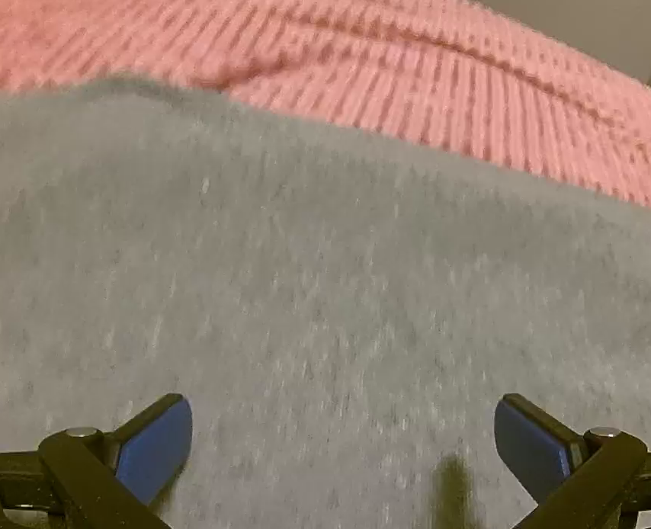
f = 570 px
### From the camera, how far is the surface at column 203, row 241? Use a full sentence.
The surface at column 203, row 241 is at a depth of 21.6 cm.

### From the camera, how far is the surface at column 591, row 20? Use a full sentence.
The surface at column 591, row 20 is at a depth of 160.4 cm.

### From the camera, how far is the surface at column 175, row 65? Use a full sentence.
The surface at column 175, row 65 is at a depth of 33.2 cm.

### From the camera, how far is the surface at column 52, row 402? Use a full sentence.
The surface at column 52, row 402 is at a depth of 15.9 cm.

### From the camera, how far is the surface at column 442, row 345? Use a full sentence.
The surface at column 442, row 345 is at a depth of 20.5 cm.

